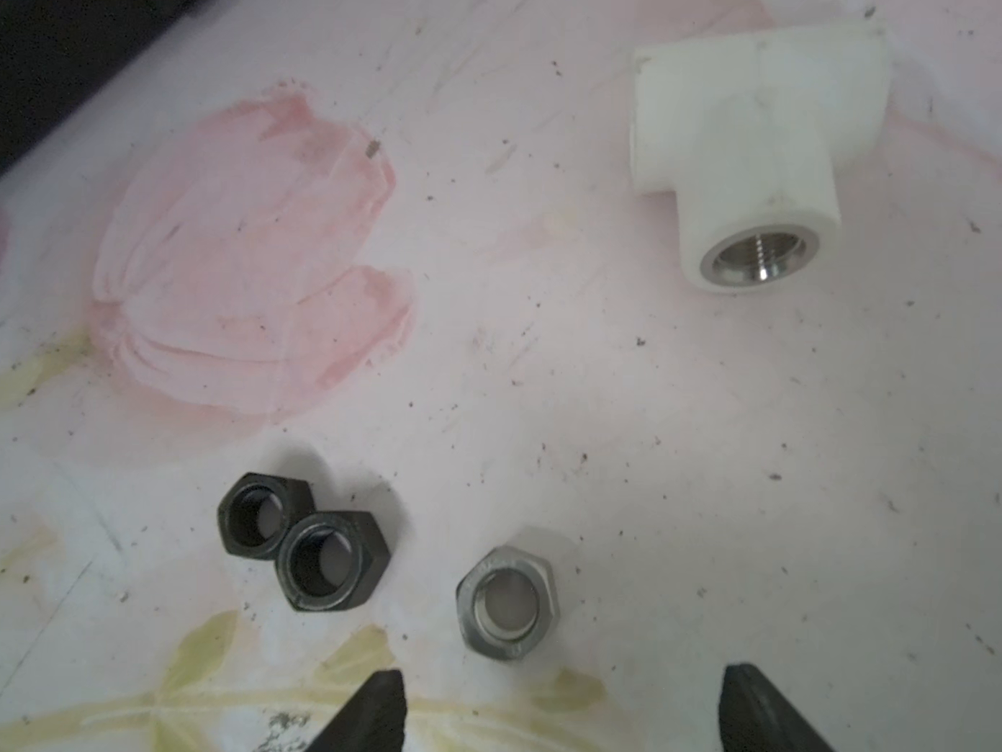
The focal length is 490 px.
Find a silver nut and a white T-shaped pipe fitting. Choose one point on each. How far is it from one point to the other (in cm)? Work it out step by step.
Silver nut: at (508, 604), depth ≈ 13.1 cm
White T-shaped pipe fitting: at (756, 142), depth ≈ 12.1 cm
Offset across the image ≈ 12.8 cm
Depth offset = 13.1 - 12.1 = 1.0 cm
Distance = √(offset across the image² + depth offset²) = √(12.8² + 1.0²) = 12.8 cm
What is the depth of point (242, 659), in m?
0.134
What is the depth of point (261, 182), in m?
0.167
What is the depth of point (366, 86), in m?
0.173
